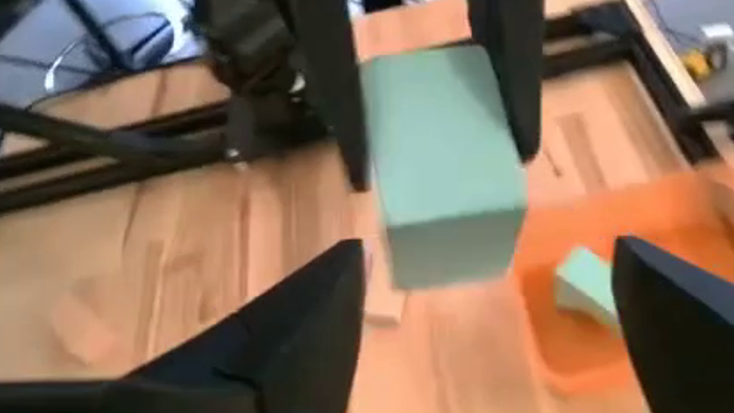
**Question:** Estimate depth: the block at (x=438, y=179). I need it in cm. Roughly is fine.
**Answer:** It's about 12 centimeters away.

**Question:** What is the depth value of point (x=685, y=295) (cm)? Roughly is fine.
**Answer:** The depth is 8 centimeters.

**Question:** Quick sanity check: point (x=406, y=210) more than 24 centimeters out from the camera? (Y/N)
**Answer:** N

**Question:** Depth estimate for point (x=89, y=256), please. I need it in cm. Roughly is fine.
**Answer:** 61 centimeters, roughly.

